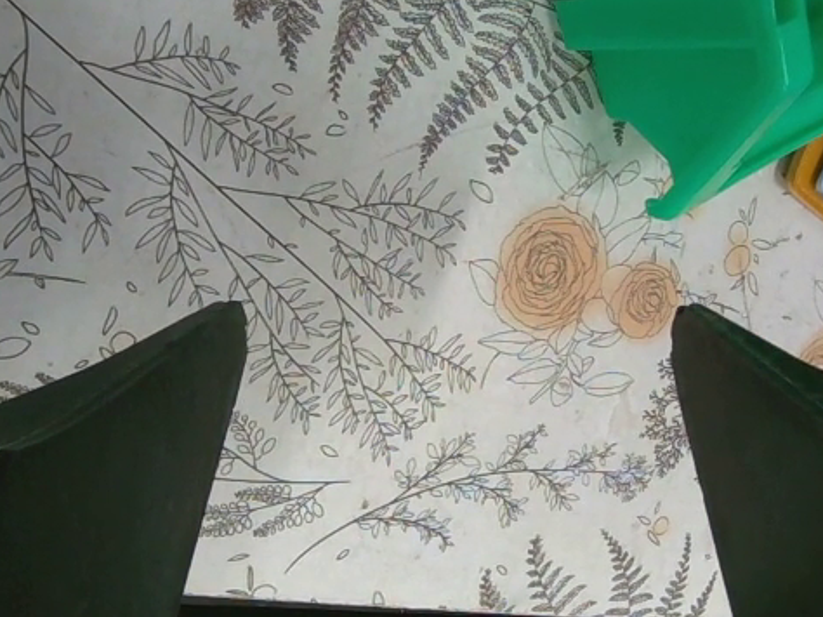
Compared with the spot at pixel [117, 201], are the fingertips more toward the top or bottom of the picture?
Bottom.
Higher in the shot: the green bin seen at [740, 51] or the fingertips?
The green bin seen at [740, 51].
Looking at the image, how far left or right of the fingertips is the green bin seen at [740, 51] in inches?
Right 2.3 inches.
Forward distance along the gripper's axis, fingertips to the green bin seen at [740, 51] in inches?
1.9 inches.
